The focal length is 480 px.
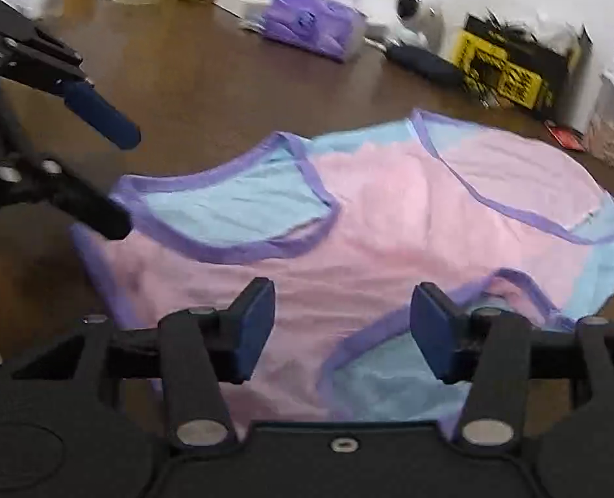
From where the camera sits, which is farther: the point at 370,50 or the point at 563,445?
the point at 370,50

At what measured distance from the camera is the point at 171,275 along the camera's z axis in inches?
10.16

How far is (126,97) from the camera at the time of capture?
1.421 ft

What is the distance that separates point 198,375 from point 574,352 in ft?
0.216

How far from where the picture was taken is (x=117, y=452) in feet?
0.181

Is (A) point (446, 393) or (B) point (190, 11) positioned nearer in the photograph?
(A) point (446, 393)

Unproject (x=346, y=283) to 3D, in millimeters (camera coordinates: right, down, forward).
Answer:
(23, 21, 290)

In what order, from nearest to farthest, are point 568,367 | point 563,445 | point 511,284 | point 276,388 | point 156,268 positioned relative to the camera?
point 563,445 < point 568,367 < point 276,388 < point 156,268 < point 511,284

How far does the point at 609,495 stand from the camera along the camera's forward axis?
0.143ft

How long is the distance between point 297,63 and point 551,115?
391mm

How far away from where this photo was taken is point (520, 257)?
350 mm

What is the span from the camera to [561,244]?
1.237 feet

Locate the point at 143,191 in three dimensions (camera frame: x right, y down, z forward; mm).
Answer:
(-111, -36, 313)

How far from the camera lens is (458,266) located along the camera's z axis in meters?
0.328

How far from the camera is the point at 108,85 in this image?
44.6 cm

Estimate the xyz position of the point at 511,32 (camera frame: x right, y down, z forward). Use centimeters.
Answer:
(30.8, -32.0, 63.1)

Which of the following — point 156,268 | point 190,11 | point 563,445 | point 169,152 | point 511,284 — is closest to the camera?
point 563,445

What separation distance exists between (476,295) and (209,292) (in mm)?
168

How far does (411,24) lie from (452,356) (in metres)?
0.802

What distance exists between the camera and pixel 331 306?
0.892 feet

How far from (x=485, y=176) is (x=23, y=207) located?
0.404 m

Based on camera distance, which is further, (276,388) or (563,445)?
(276,388)
